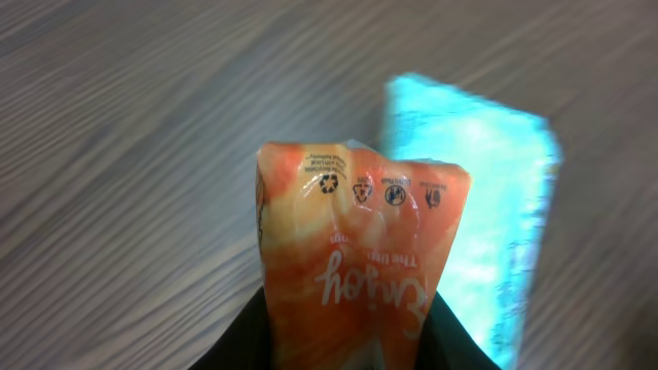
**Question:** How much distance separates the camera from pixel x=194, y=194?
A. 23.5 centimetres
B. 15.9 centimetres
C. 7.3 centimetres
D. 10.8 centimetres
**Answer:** A

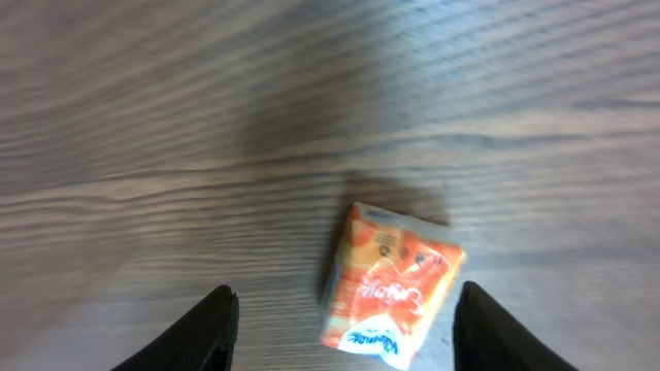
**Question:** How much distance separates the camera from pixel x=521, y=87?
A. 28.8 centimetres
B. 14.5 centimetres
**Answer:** B

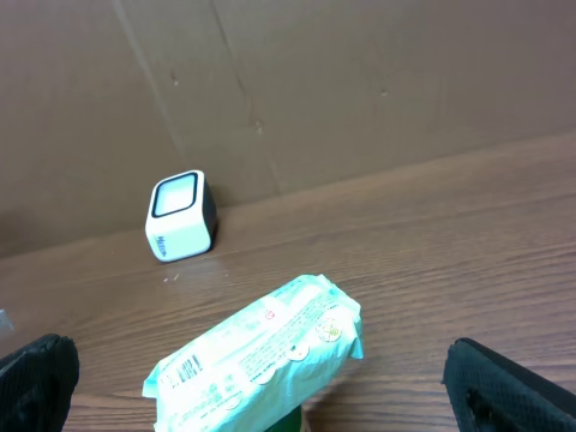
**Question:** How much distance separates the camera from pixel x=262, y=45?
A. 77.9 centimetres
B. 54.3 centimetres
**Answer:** B

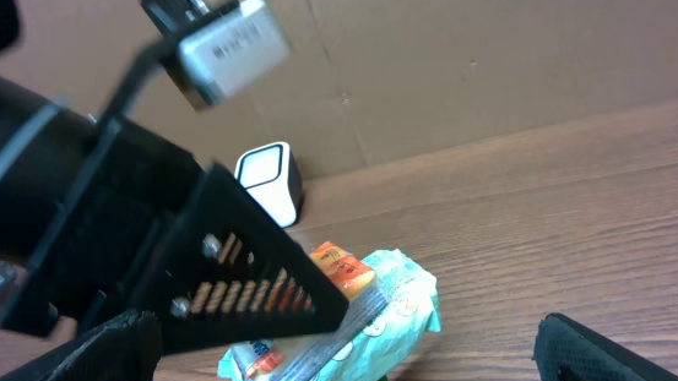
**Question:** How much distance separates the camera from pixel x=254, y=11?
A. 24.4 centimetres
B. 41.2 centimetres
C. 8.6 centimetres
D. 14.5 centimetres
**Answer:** D

